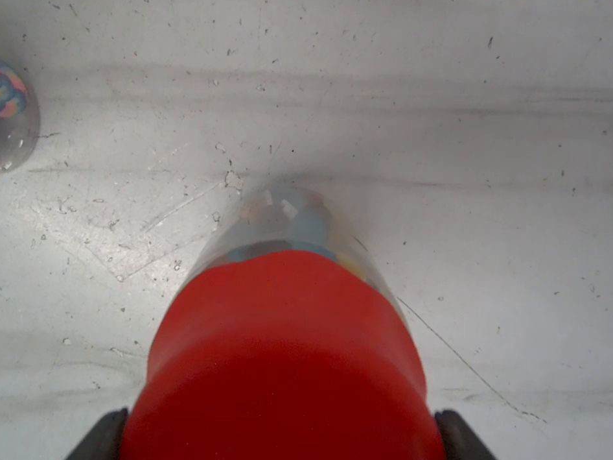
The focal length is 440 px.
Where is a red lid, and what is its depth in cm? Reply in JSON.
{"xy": [282, 453], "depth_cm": 7.0}
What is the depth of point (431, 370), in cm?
21.9
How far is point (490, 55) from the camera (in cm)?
19.4
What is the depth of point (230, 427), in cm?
7.0
